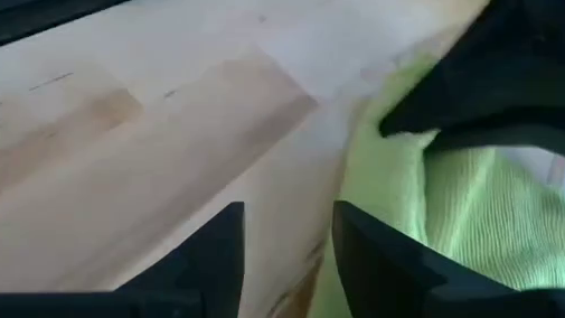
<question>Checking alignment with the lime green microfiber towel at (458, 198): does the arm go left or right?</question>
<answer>right</answer>
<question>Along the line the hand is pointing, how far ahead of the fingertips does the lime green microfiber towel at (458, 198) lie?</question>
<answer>~4.9 cm</answer>
